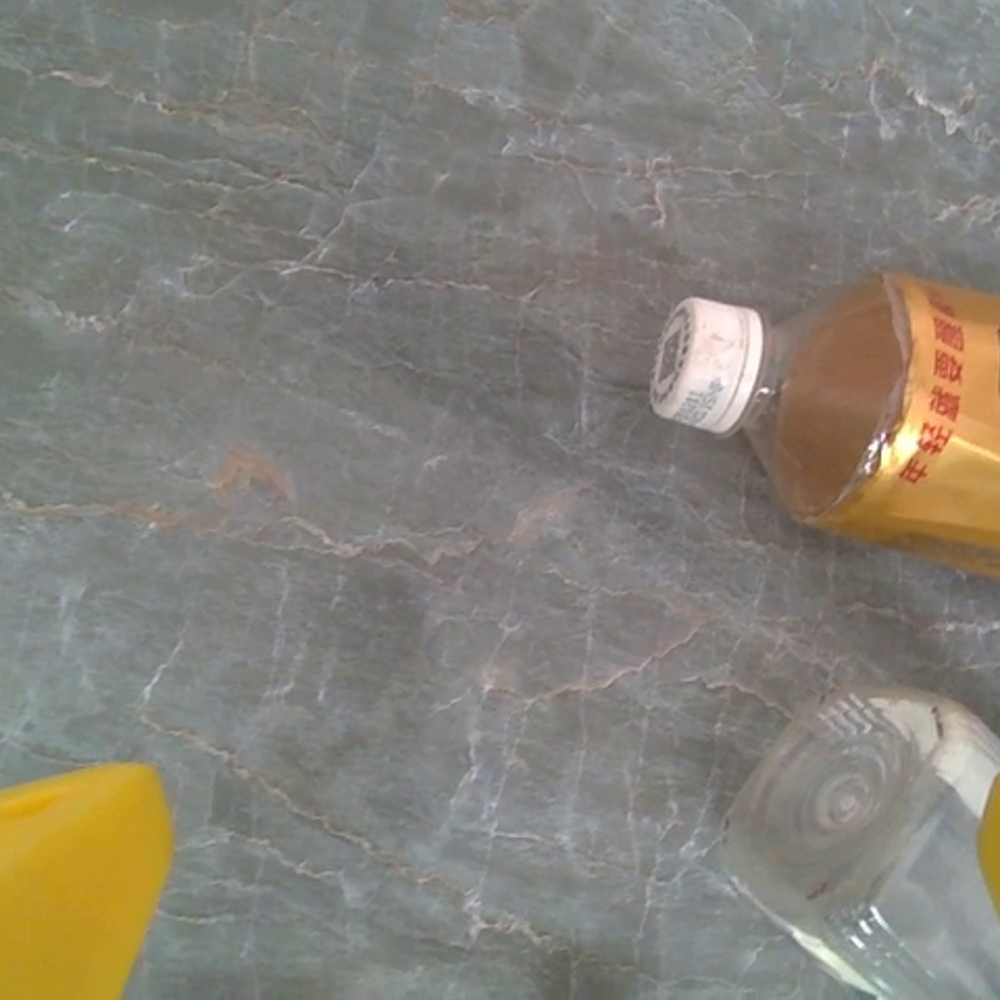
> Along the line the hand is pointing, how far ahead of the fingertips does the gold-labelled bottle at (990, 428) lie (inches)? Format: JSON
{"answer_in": 4.0}
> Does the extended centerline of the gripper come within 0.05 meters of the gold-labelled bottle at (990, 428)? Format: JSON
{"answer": false}
